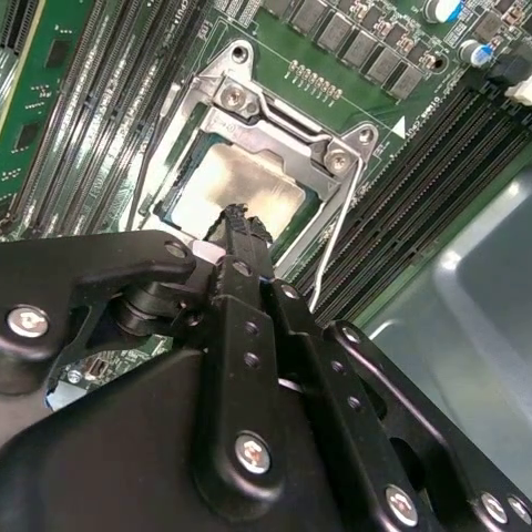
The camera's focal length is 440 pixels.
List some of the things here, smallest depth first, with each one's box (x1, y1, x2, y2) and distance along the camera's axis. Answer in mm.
silver capacitor: [459, 40, 493, 68], 142 mm
metal CPU socket bracket: [143, 40, 379, 275], 154 mm

